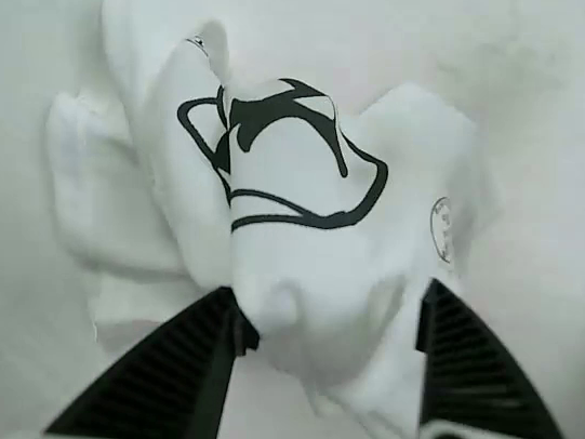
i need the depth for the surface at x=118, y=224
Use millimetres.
Around 273 mm.
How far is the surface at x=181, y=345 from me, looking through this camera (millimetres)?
Around 103 mm.
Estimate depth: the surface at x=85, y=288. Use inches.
Around 11.0 in.
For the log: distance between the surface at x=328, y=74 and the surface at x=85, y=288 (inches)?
Around 7.1 in.
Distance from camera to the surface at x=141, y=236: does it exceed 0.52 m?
No.
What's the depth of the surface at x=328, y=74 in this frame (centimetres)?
Around 25.2 cm.
